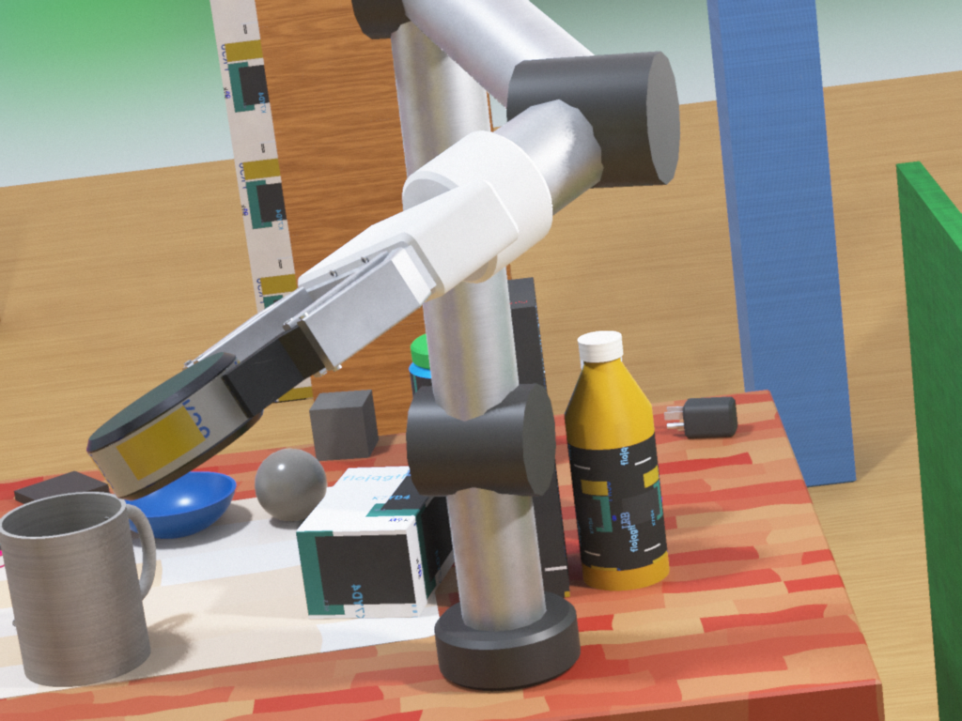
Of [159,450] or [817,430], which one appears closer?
[159,450]

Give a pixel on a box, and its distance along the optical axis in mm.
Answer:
[374, 547], 1800 mm

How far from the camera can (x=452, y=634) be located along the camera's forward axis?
168.5 centimetres

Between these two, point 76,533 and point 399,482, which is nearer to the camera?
point 76,533

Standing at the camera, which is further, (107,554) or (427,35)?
(107,554)

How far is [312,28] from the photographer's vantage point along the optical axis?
3.337 m

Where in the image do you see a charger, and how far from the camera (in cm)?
(705, 417), 209.2 cm

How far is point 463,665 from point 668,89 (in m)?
0.447

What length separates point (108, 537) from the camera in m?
1.752

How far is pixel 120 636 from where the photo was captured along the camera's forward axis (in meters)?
1.770

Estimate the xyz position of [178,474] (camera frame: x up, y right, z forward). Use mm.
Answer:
(-53, -142, 1217)

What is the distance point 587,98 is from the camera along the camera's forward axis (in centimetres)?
138.1

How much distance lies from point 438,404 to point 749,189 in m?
2.058

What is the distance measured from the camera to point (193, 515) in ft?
6.554

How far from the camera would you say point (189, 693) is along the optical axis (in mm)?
1733

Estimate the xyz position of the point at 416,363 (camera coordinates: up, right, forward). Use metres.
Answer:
(-0.003, -0.051, 2.056)

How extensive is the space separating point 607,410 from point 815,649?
0.224 meters

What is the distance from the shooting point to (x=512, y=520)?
1662 millimetres

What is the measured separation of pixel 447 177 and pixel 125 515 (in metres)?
0.534
